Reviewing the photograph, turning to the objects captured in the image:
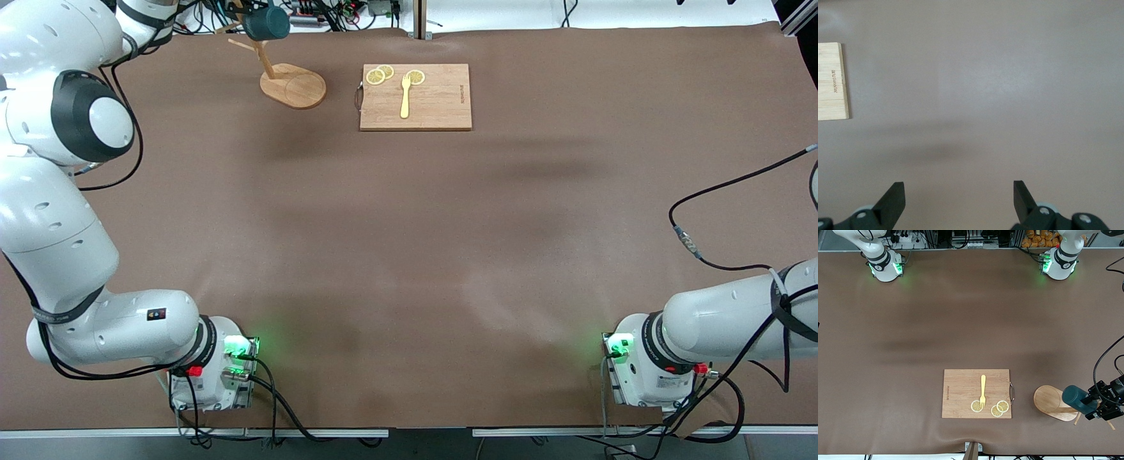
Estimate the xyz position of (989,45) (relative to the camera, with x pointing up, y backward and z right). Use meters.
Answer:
(0.219, -0.574, 0.054)

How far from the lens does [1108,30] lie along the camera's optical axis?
0.570 metres

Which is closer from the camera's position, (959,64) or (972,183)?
(959,64)

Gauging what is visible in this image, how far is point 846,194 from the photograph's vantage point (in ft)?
2.029

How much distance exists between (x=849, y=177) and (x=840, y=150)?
0.318ft

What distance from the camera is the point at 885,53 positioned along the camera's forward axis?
22.68 inches

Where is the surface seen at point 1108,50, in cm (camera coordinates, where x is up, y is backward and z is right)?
(20.5, -57.6, 42.9)

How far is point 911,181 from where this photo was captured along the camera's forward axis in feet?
2.019

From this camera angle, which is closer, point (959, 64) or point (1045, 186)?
point (959, 64)

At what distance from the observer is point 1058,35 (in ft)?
1.875

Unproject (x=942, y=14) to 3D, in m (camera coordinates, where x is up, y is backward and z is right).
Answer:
(0.312, -0.565, -0.089)

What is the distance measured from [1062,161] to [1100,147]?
0.132 meters

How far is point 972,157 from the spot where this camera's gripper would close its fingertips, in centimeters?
45.2

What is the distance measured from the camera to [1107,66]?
581 mm

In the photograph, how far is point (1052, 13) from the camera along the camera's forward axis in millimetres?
565

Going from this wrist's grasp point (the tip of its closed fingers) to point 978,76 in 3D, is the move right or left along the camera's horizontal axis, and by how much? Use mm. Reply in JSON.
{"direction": "right", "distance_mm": 31}

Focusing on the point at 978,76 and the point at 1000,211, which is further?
the point at 1000,211

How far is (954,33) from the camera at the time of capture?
0.571 meters

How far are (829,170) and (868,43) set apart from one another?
0.439 m

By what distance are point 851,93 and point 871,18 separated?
0.795 ft

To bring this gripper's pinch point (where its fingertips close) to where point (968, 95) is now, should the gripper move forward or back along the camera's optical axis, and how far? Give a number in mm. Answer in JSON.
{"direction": "forward", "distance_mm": 425}

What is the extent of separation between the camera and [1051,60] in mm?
579

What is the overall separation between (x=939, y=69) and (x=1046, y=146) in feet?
1.391

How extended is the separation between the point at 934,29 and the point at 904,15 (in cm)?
10.4

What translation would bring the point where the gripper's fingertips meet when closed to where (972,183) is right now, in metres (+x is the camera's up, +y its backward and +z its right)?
(-0.167, -0.453, 0.013)
